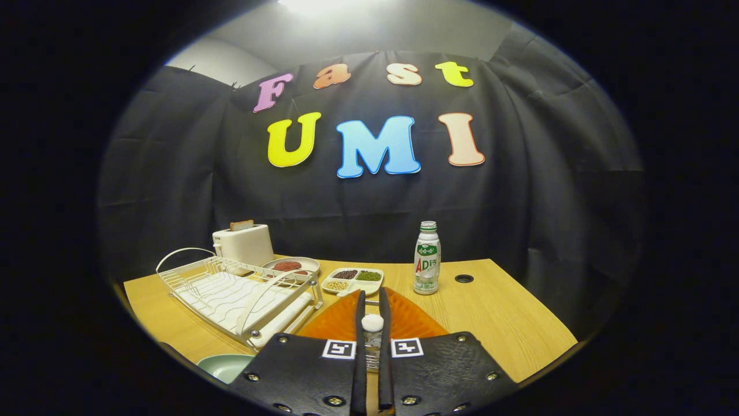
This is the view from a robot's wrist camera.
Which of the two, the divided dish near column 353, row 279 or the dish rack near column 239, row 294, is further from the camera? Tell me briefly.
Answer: The divided dish, I'd say.
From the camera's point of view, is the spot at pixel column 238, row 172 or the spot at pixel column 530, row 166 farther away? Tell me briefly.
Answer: The spot at pixel column 238, row 172.
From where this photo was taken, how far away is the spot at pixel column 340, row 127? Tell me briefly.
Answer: Approximately 74.3 cm.
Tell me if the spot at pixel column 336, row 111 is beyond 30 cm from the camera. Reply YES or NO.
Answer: YES
